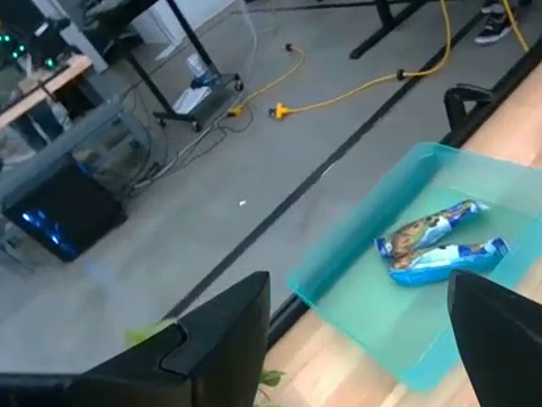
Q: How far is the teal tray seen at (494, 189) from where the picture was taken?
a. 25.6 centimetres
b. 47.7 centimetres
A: b. 47.7 centimetres
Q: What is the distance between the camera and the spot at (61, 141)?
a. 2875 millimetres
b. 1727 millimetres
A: a. 2875 millimetres
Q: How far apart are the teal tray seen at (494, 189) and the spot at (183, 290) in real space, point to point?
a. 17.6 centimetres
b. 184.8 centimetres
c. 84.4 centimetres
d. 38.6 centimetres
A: b. 184.8 centimetres
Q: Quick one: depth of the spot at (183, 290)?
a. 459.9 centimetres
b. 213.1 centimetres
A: b. 213.1 centimetres
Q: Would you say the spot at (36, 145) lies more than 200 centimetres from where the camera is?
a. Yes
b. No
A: a. Yes
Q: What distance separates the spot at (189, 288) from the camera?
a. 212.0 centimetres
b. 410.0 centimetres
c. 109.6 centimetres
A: a. 212.0 centimetres
